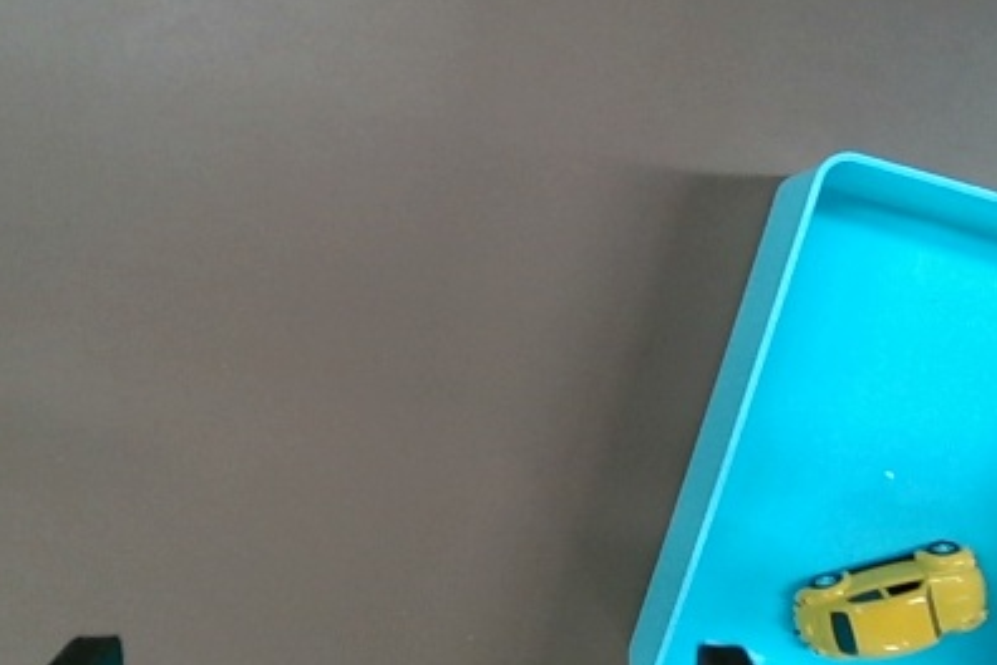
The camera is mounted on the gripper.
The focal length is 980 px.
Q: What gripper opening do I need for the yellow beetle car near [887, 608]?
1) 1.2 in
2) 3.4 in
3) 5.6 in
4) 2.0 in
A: 4) 2.0 in
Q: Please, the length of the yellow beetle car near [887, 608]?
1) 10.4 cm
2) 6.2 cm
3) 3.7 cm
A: 1) 10.4 cm
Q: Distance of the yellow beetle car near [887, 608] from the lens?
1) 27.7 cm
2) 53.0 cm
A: 2) 53.0 cm
